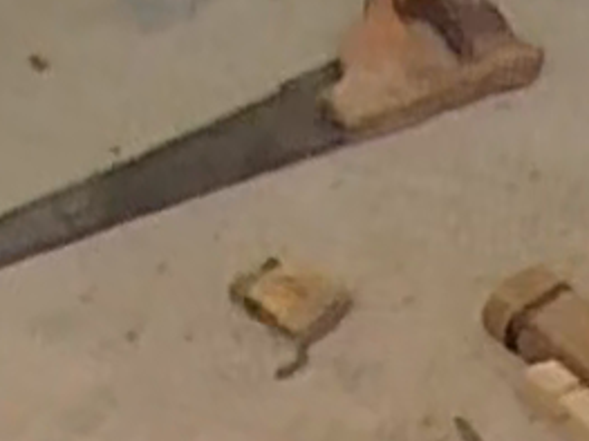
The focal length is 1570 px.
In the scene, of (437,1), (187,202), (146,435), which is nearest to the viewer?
(146,435)

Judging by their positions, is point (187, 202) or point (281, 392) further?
point (187, 202)

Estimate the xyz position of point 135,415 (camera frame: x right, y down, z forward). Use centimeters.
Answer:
(-7.2, 8.8, 70.8)

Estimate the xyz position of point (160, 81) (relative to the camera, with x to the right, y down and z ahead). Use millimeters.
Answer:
(-82, -85, 954)

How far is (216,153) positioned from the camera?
857 millimetres

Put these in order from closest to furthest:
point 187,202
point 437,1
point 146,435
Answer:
point 146,435 < point 187,202 < point 437,1

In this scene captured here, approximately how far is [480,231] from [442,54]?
0.136 metres

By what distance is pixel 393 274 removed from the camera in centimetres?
80.8

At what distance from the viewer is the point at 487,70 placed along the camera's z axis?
925 millimetres

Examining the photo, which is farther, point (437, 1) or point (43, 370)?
point (437, 1)

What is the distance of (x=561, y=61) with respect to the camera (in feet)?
3.153

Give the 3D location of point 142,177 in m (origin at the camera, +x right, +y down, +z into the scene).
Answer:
(-0.082, -0.023, 0.838)

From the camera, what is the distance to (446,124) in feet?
2.971

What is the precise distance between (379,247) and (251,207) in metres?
0.071

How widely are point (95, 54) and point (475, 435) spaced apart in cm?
35.4

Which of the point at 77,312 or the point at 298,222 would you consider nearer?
the point at 77,312

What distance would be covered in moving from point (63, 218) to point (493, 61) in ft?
0.927

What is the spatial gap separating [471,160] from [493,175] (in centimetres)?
1.7

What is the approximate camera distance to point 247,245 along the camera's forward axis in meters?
0.812

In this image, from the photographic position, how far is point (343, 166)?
0.869m

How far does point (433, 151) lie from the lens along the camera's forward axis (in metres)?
0.892

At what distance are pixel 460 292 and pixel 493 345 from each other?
0.154ft

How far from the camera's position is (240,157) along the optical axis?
2.830 ft
